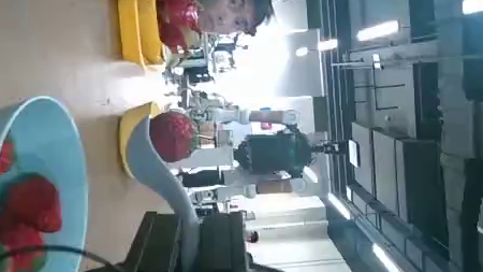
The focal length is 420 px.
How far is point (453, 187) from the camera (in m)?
4.493
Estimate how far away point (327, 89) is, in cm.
759.5
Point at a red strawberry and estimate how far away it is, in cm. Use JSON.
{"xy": [31, 201], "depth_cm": 24.2}
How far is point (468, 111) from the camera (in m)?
4.121
